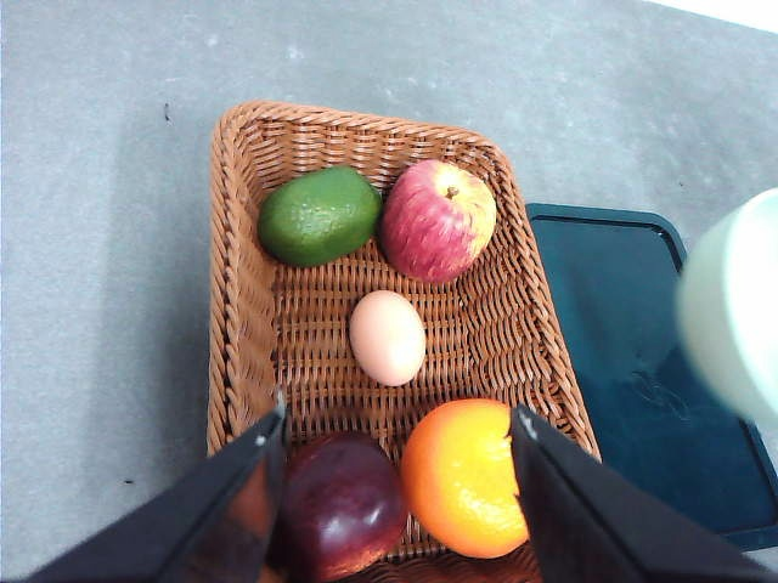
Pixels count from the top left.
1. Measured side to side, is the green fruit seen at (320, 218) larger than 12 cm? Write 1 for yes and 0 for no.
0
